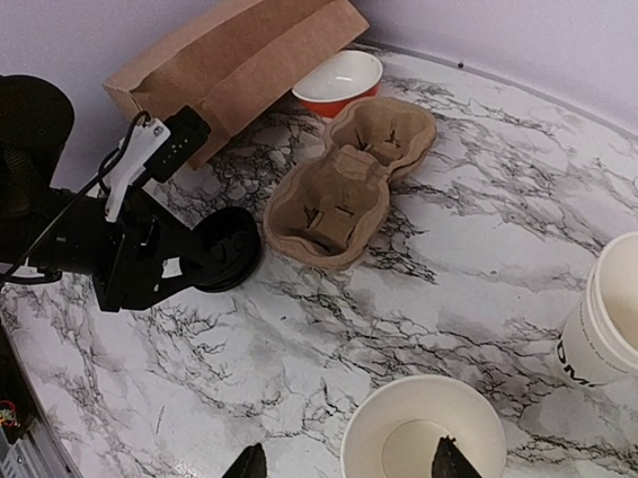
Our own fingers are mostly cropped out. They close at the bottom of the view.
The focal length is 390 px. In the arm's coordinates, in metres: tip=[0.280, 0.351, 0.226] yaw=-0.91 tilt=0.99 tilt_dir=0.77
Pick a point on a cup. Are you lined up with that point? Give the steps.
Cup: at (422, 468)
Where the gripper would land if it went straight down: (394, 468)
Error right in the picture: about 0.022 m
Error up in the picture: about -0.002 m
Picture right, in the arm's axes = (cos(yaw), sin(yaw)) = (cos(-0.91), sin(-0.91)) = (0.614, -0.790)
Picture up, in the arm's axes = (-sin(yaw), cos(yaw)) = (0.790, 0.614)
Move = error right * picture right + error up * picture up = 0.022 * (0.614, -0.790) + (-0.002) * (0.790, 0.614) = (0.012, -0.019) m
Goal = tip + move = (0.280, 0.351) + (0.012, -0.019) = (0.292, 0.332) m
Length of the move = sqrt(0.012^2 + (-0.019)^2) = 0.022 m
Lined up (within 0.02 m)? 0.022 >= 0.02, so no
